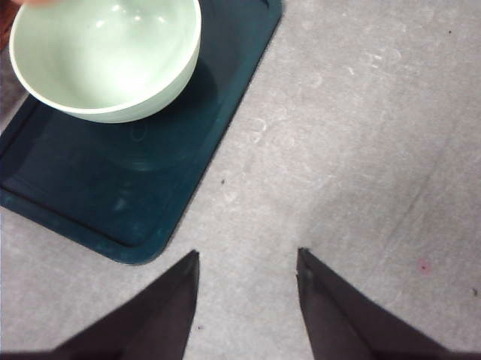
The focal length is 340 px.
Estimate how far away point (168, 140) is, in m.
0.28
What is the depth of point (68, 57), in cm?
27.3
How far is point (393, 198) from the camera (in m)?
0.26
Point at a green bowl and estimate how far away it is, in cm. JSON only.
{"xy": [102, 60], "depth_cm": 28.7}
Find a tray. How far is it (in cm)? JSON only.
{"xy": [113, 187], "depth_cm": 26.4}
